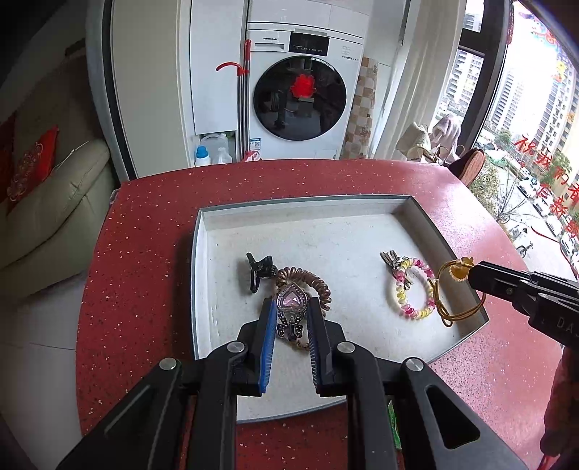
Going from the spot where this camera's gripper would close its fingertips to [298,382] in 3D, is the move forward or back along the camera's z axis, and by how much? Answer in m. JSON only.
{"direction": "forward", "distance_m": 0.031}

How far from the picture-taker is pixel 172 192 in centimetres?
30.5

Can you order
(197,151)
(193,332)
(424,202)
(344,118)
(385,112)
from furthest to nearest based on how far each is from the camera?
1. (385,112)
2. (344,118)
3. (197,151)
4. (424,202)
5. (193,332)

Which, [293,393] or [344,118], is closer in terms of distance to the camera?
[293,393]

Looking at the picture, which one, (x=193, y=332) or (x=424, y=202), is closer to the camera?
(x=193, y=332)

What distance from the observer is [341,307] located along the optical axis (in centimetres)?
20.8

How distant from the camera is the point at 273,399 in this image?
0.494ft

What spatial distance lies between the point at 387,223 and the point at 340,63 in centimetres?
105.7

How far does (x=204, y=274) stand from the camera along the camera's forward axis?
0.214 meters

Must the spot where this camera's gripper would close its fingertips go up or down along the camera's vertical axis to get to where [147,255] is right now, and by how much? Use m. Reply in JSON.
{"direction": "up", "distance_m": 0.024}

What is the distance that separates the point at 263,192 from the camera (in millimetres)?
315

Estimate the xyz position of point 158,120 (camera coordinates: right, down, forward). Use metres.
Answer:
(-0.504, -0.478, 0.635)

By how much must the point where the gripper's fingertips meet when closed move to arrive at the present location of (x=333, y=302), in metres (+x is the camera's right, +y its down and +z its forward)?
(0.041, 0.019, 0.081)

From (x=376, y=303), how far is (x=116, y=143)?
3.387 feet

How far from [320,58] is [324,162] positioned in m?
0.872

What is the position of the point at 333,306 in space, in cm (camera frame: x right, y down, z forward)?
(4.0, 5.7, 20.9)

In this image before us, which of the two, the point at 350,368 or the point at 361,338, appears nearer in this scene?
the point at 350,368

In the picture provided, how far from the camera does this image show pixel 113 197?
0.962ft

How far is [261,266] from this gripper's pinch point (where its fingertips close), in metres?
0.086

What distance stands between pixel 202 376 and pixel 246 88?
0.972 meters

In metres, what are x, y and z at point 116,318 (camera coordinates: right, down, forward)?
(-0.187, 0.076, 0.175)

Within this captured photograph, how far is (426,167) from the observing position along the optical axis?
450 millimetres

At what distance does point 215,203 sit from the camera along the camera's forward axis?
0.295m

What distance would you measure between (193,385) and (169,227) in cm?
24.3

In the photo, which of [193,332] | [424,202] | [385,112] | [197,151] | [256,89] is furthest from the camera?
[385,112]

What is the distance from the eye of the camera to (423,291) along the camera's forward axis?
226 mm

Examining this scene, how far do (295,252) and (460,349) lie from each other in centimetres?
23.0
